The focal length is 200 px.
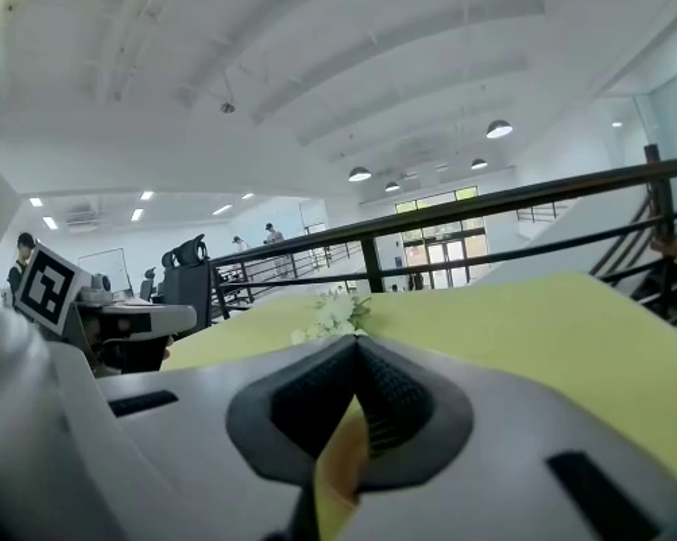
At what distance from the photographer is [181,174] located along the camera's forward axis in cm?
251.9

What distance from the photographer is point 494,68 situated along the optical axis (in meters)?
1.948

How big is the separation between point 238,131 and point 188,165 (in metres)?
1.229

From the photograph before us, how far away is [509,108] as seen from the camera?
2.817 m

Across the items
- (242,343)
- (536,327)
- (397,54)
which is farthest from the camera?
(397,54)

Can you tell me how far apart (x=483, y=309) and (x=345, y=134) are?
16.828 feet

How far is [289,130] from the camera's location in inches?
155.43

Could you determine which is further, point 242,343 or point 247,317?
point 247,317

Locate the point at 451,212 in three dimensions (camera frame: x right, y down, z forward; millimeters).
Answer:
(399, -198, 636)

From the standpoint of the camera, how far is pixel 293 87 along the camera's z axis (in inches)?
102.93

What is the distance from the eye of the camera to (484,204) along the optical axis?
573 mm

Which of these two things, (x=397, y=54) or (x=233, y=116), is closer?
(x=397, y=54)

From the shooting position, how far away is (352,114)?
3571mm

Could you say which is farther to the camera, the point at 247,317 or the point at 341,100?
the point at 341,100

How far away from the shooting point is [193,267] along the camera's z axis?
41.81 inches

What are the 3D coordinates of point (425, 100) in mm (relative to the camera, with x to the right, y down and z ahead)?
(1775, -3474, 3085)

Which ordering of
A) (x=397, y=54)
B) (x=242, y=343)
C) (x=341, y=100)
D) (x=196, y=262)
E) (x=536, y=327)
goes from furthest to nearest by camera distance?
(x=341, y=100)
(x=397, y=54)
(x=196, y=262)
(x=242, y=343)
(x=536, y=327)

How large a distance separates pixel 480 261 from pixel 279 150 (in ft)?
15.302

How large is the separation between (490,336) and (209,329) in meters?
0.844

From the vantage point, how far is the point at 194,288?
104.2 cm

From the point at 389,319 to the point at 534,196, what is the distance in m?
0.639

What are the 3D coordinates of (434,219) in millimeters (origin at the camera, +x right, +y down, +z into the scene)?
(354, -182, 679)

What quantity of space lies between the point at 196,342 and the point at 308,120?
4.620 meters
